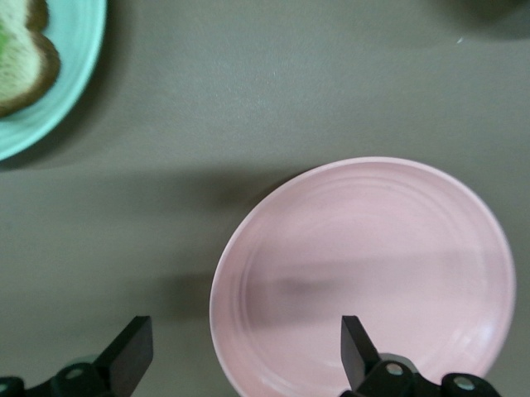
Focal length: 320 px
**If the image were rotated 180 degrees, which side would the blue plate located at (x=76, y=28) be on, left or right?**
Right.

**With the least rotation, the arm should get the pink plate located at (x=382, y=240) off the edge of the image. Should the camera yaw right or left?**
Left.

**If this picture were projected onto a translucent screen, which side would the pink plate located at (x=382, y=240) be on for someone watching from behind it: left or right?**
Left.

